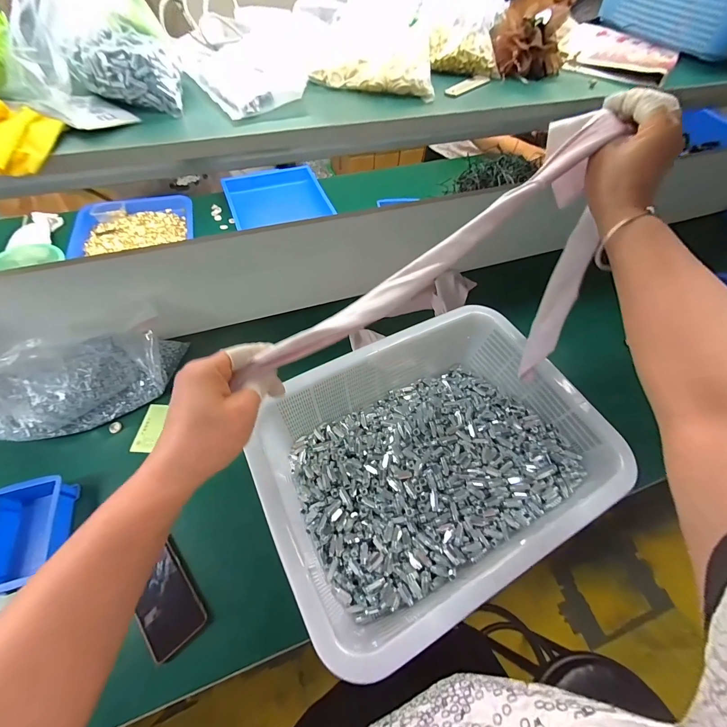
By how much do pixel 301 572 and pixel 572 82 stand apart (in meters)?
0.748

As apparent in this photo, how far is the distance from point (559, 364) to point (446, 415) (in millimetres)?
201

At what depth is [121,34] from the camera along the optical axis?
1.073ft

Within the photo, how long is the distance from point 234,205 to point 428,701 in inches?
43.11

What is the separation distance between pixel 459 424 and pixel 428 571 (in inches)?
8.87

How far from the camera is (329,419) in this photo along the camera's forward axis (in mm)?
588

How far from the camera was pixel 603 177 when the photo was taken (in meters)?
0.312

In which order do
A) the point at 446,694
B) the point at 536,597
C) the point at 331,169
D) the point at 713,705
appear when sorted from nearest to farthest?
1. the point at 713,705
2. the point at 446,694
3. the point at 536,597
4. the point at 331,169

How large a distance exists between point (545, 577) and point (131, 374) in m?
1.462

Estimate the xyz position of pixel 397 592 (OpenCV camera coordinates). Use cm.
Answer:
(4.4, 29.6, 41.0)

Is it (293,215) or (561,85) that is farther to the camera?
(293,215)

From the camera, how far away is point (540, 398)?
21.39 inches

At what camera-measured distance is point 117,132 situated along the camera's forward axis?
32.9 cm

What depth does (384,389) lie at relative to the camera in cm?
62.7

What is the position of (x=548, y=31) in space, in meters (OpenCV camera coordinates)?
(0.253, -0.453, 0.434)

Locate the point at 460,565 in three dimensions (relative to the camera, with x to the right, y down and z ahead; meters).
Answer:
(0.131, 0.271, 0.427)

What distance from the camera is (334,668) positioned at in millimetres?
320

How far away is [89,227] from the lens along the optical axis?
891 millimetres

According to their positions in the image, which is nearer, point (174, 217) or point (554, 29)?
point (554, 29)

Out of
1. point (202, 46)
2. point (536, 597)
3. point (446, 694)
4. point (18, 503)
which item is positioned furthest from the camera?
point (536, 597)

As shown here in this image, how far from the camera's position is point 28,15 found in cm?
29.8

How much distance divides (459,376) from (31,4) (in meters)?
0.712
